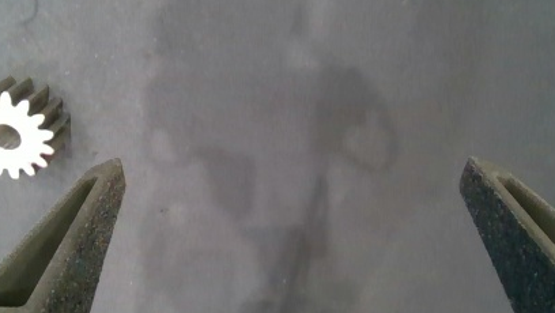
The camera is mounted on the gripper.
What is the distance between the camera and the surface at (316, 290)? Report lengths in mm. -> Estimated at 340mm.
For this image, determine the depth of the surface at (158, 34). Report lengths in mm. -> 247mm, roughly.
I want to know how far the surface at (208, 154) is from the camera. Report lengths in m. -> About 0.282m from the camera.
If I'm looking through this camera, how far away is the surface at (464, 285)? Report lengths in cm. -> 35.2cm or so.
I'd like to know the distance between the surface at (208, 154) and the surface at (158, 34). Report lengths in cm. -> About 7.8cm, straight-line.
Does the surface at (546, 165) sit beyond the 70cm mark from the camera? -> no
